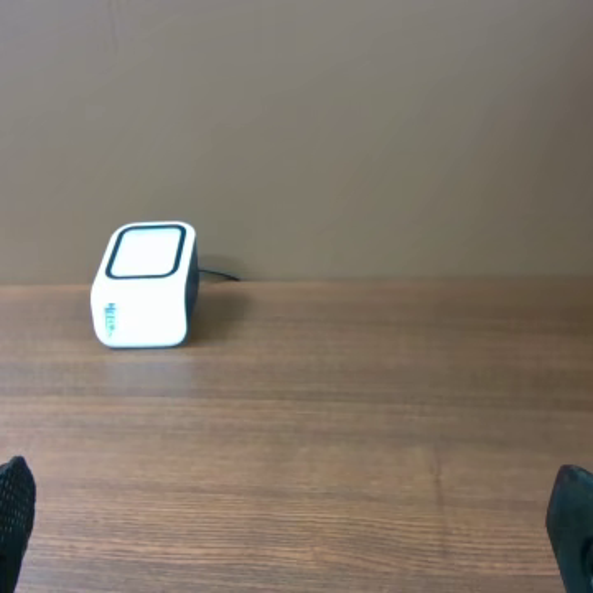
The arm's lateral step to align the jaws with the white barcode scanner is 13.9 centimetres to the left.
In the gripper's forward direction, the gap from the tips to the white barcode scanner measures 37.8 centimetres.
